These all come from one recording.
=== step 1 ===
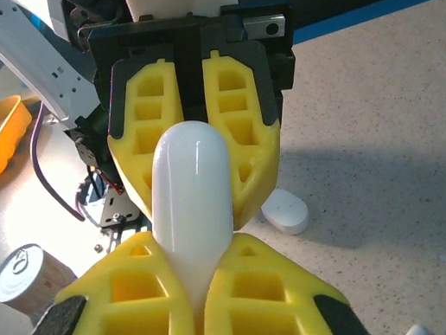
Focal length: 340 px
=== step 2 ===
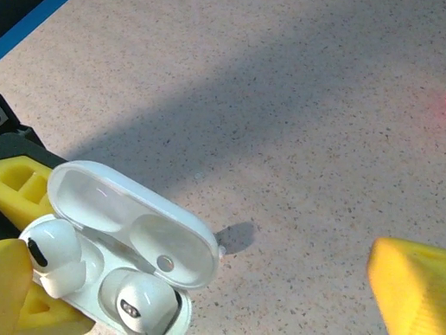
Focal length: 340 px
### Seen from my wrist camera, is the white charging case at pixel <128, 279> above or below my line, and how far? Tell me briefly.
Around 0.8 cm down, I think.

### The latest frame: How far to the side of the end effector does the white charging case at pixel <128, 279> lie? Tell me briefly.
Just about 2.0 cm to the left.

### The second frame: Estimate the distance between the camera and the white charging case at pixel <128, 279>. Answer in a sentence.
Its depth is about 9.6 cm.

